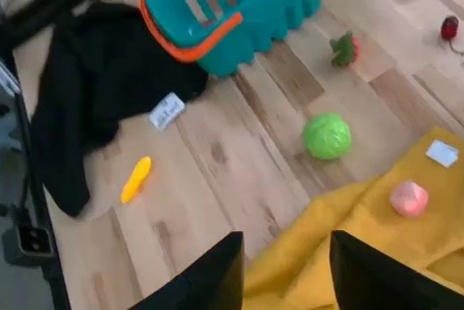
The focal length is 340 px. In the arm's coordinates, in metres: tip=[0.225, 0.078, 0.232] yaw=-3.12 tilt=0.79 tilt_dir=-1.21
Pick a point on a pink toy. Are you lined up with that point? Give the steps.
Pink toy: pixel (408, 195)
Spot straight below the gripper: (350, 295)
Error right in the picture ≈ 0.062 m
Error up in the picture ≈ 0.083 m
Picture right, in the arm's axes = (cos(yaw), sin(yaw)) = (cos(-3.12), sin(-3.12)) = (-1.000, -0.022)
Picture up, in the arm's axes = (-sin(yaw), cos(yaw)) = (0.022, -1.000)
Move = error right × picture right + error up × picture up = 0.062 × (-1.000, -0.022) + 0.083 × (0.022, -1.000) = (-0.060, -0.084) m
New position = tip + move = (0.225, 0.078) + (-0.060, -0.084) = (0.165, -0.006) m
Distance to move = √((-0.060)² + (-0.084)²) = 0.103 m
Lined up (within 0.02 m)? 0.103 ≥ 0.02, so no
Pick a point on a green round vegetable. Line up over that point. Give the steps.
Green round vegetable: pixel (327, 136)
Spot straight below the gripper: (350, 295)
Error right in the picture ≈ -0.006 m
Error up in the picture ≈ 0.154 m
Picture right, in the arm's axes = (cos(yaw), sin(yaw)) = (cos(-3.12), sin(-3.12)) = (-1.000, -0.022)
Picture up, in the arm's axes = (-sin(yaw), cos(yaw)) = (0.022, -1.000)
Move = error right × picture right + error up × picture up = -0.006 × (-1.000, -0.022) + 0.154 × (0.022, -1.000) = (0.009, -0.154) m
New position = tip + move = (0.225, 0.078) + (0.009, -0.154) = (0.234, -0.076) m
Distance to move = √(0.009² + (-0.154)²) = 0.154 m
Lined up already (within 0.02 m)? 0.154 ≥ 0.02, so no
